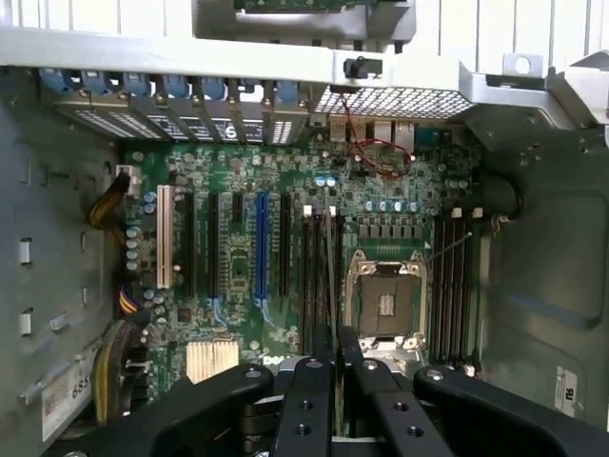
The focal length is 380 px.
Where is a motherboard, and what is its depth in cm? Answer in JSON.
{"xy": [259, 245], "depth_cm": 32.6}
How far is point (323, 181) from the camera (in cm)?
33.1
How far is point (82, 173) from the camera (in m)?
0.260
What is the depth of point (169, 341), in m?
0.330
